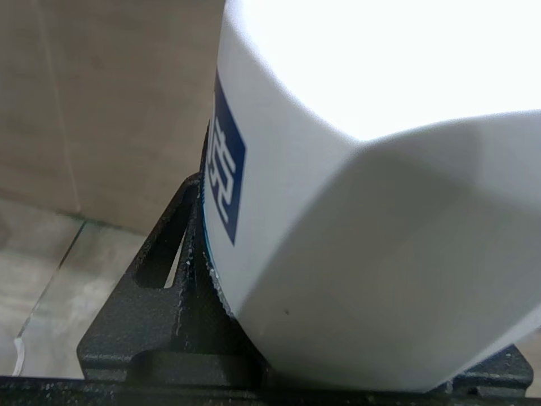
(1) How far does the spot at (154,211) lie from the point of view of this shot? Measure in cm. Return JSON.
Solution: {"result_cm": 41.7}
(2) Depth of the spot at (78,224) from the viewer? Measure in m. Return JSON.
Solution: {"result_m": 0.447}
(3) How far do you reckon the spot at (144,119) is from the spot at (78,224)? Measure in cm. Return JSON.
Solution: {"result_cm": 20.6}
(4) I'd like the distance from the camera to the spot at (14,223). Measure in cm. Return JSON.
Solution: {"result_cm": 42.7}
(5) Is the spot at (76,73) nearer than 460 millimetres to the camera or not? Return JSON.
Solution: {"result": true}
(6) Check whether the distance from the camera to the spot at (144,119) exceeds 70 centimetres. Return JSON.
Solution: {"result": false}
